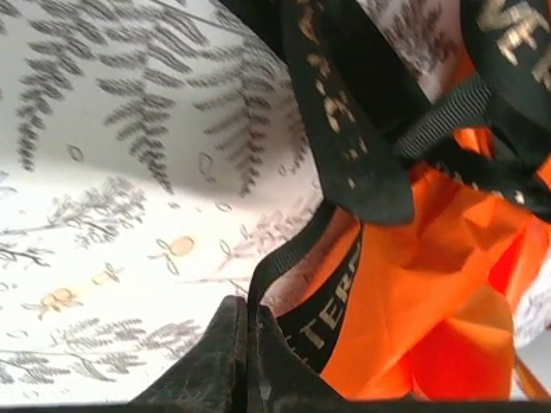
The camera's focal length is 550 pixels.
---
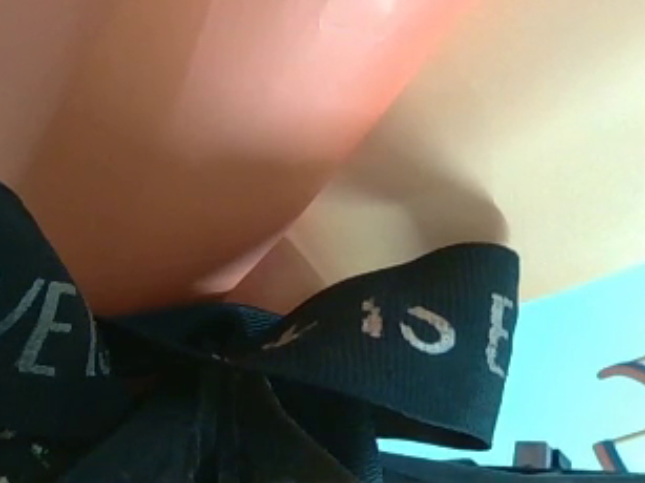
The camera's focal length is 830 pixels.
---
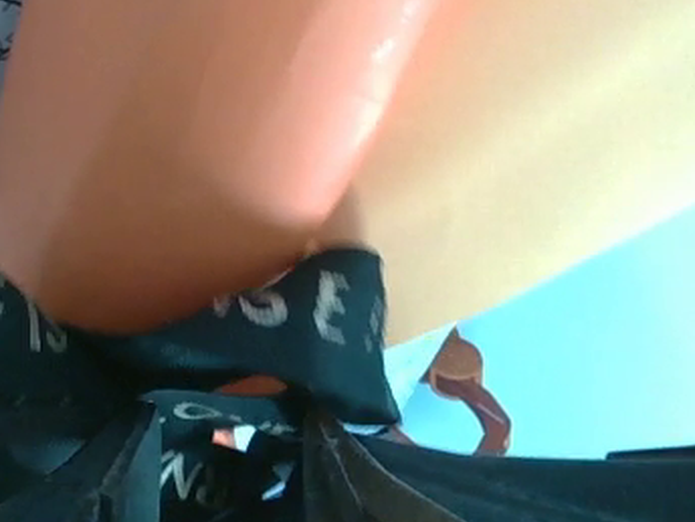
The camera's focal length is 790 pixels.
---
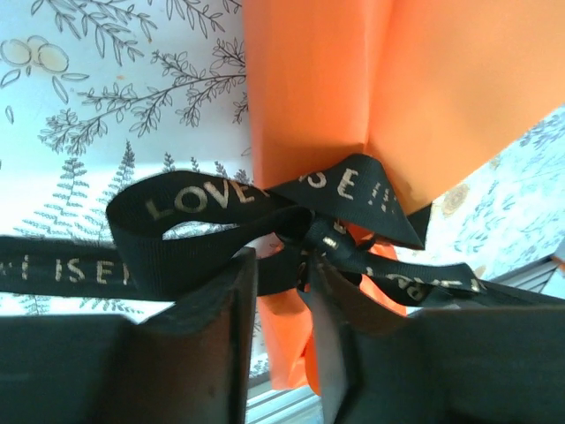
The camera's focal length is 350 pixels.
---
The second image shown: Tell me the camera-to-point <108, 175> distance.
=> 9.8 cm
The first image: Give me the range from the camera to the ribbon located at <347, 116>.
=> 13.3 cm
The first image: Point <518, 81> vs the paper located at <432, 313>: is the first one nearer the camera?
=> yes
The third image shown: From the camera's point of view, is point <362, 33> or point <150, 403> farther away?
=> point <150, 403>
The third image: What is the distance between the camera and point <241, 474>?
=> 17.7 cm
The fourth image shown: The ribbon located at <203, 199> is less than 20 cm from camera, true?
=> yes
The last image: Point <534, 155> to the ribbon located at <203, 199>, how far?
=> 38.8 cm
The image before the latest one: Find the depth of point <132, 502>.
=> 10.1 cm
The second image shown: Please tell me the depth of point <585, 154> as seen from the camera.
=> 10.4 cm
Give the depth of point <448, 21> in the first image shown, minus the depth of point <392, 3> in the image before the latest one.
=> 7.4 cm
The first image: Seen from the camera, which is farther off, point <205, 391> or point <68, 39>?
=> point <68, 39>
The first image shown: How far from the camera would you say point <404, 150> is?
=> 16.9 cm
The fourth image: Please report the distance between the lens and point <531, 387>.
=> 2.9 cm
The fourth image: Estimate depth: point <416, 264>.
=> 14.4 cm
